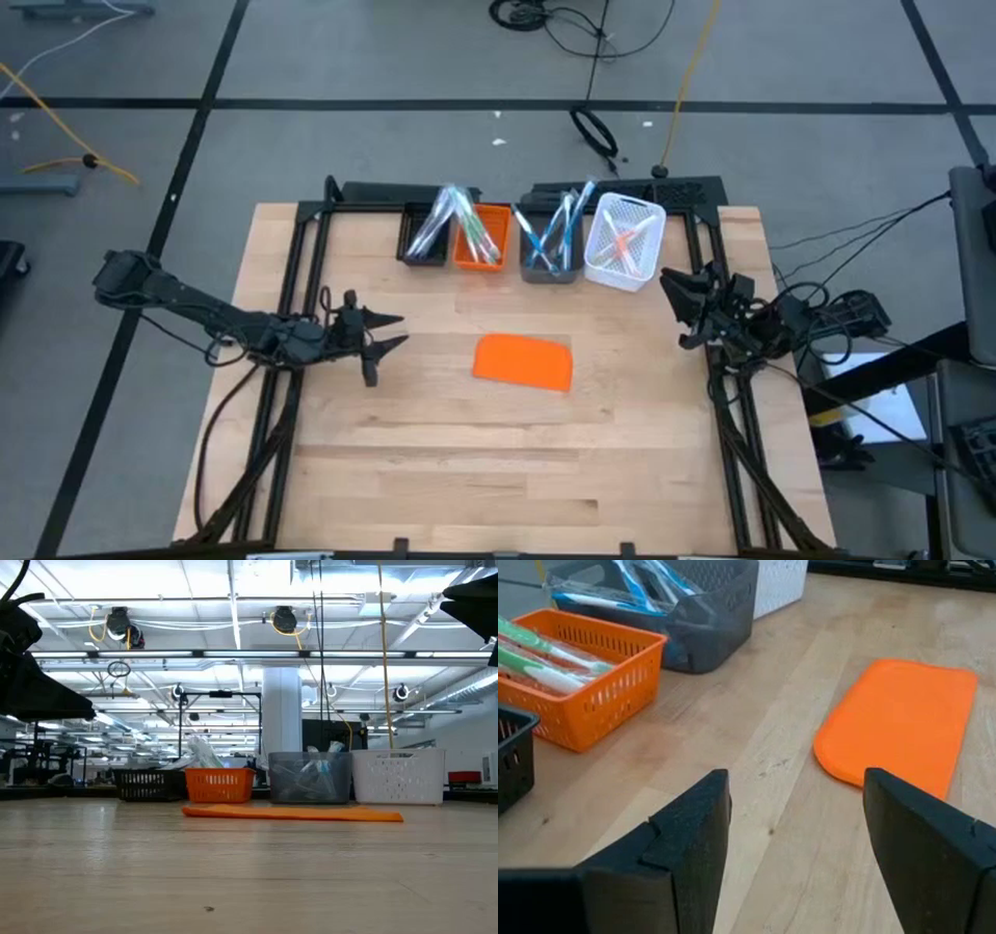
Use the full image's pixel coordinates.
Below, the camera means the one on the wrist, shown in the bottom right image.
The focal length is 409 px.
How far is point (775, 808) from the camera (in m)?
0.255
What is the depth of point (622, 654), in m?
0.357
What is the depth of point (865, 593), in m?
0.597
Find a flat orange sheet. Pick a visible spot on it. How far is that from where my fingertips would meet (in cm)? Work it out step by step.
Where the fingertips would meet: at (794, 782), depth: about 11.0 cm
Flat orange sheet: at (902, 720), depth: about 32.8 cm
Forward = object depth - fingertip depth = 32.8 - 11.0 = 21.8 cm
Right of the fingertips: about 10.7 cm
Down from the fingertips: about -1.2 cm
Distance = sqrt(forward^2 + right^2 + down^2) = sqrt(21.8^2 + 10.7^2 + (-1.2)^2) = 24.3 cm
